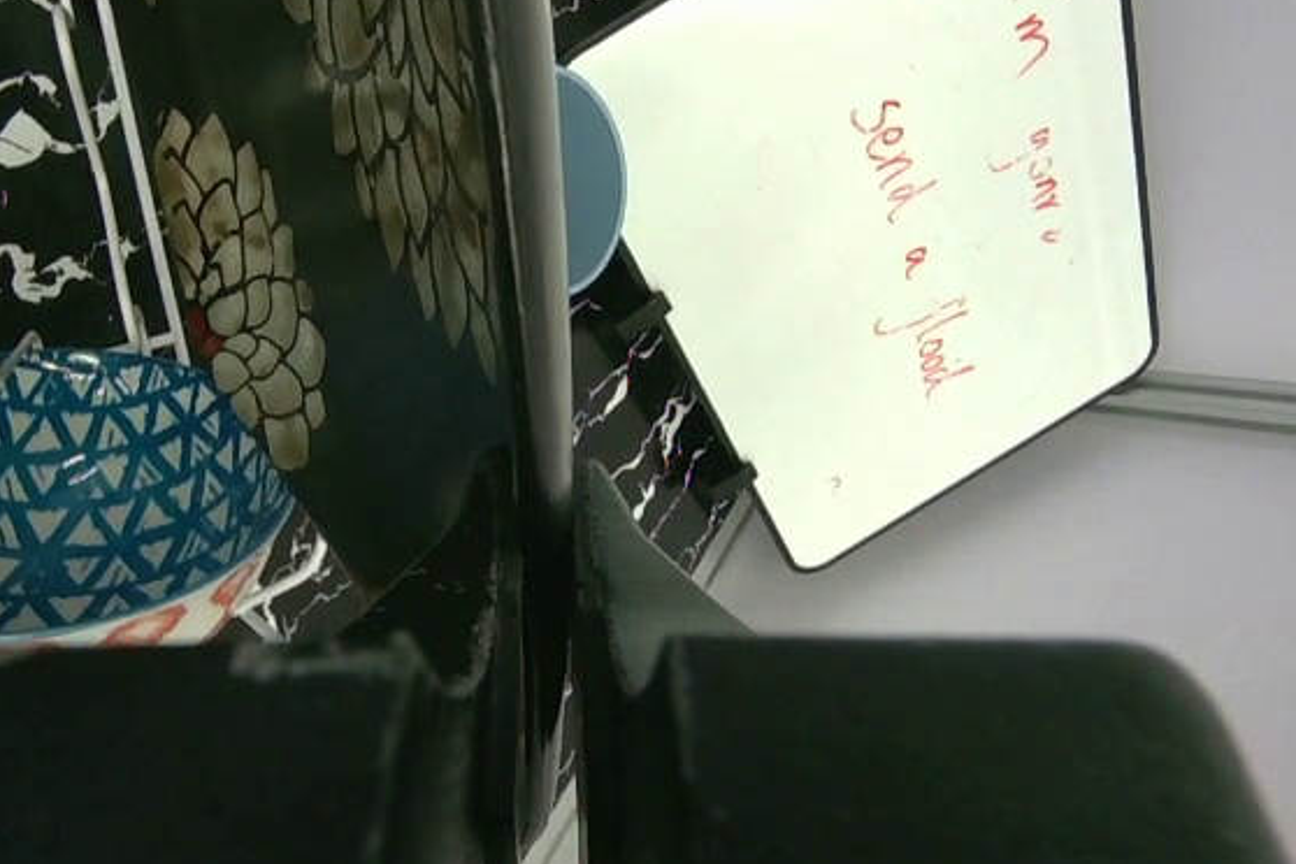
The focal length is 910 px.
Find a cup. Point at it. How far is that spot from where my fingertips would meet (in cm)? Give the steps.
Where the fingertips would meet: pixel (551, 467), depth ≈ 14.9 cm
Cup: pixel (595, 214), depth ≈ 33.8 cm
Forward = object depth - fingertip depth = 33.8 - 14.9 = 18.9 cm
Right of the fingertips ≈ 1.4 cm
Down from the fingertips ≈ -6.9 cm
Total distance = √(forward² + right² + down²) = √(18.9² + 1.4² + (-6.9)²) = 20.2 cm
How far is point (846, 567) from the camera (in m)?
0.659
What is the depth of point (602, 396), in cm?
50.2
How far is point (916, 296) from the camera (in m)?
0.534
